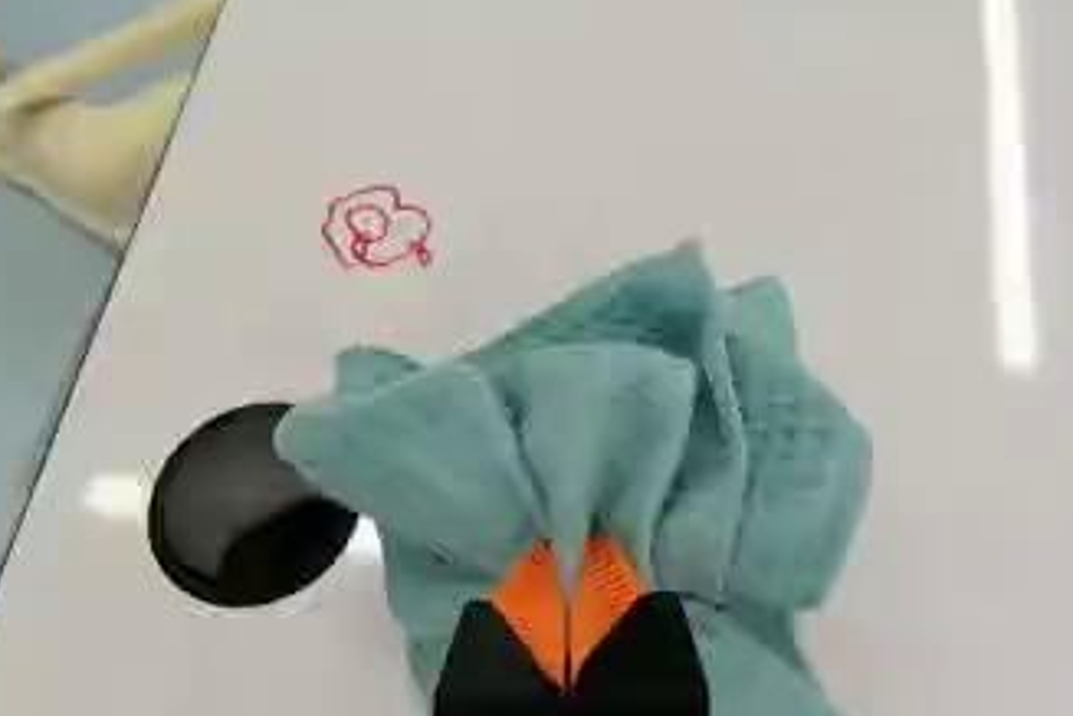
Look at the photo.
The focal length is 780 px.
Q: Would the red scribble at pixel (375, 228) go between two walls 1 inch apart? Format: JSON
A: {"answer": false}
Q: depth of the red scribble at pixel (375, 228)
Answer in inches. Format: JSON
A: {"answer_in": 15.1}
